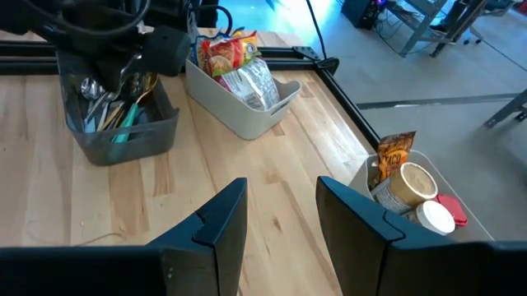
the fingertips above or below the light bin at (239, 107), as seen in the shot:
below
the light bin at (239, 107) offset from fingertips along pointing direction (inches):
13
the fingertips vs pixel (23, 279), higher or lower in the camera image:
higher
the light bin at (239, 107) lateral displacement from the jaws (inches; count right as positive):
-2
